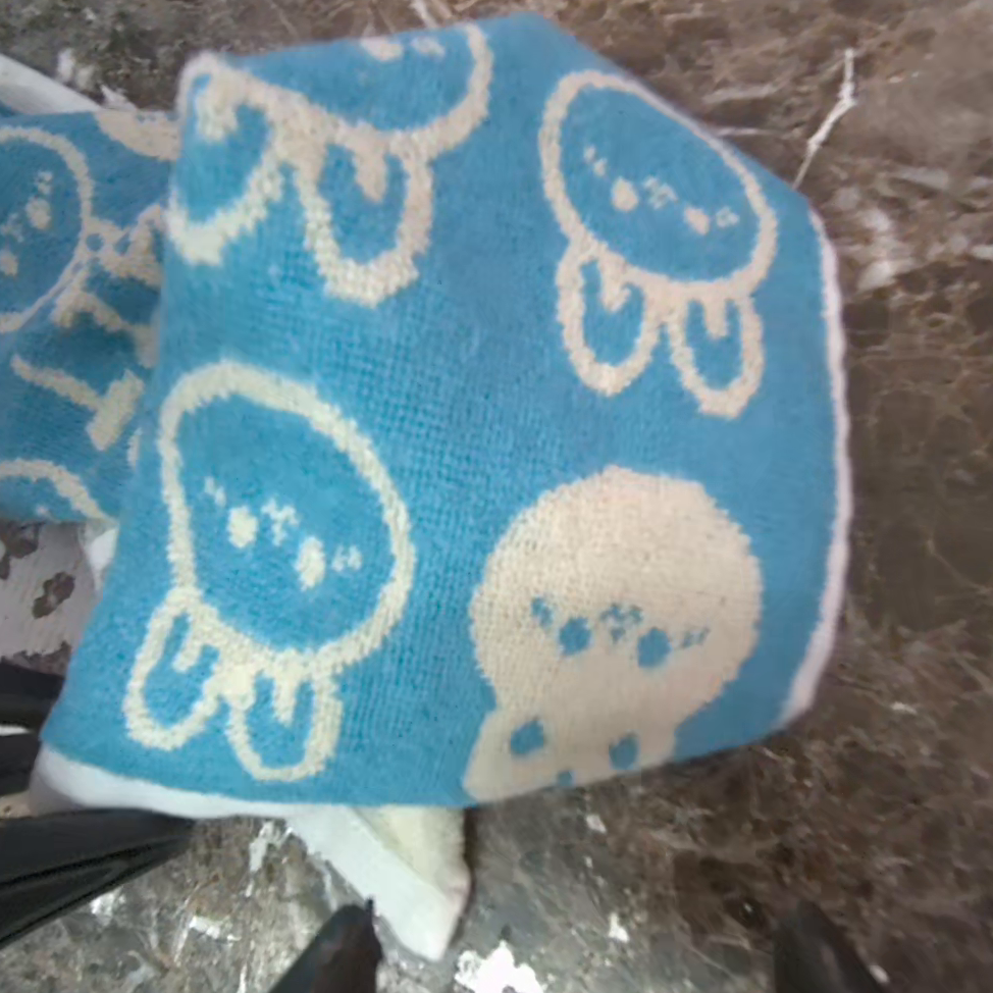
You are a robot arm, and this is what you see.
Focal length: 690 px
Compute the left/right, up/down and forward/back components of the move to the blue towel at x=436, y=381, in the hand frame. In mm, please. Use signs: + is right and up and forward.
(-18, 63, 38)
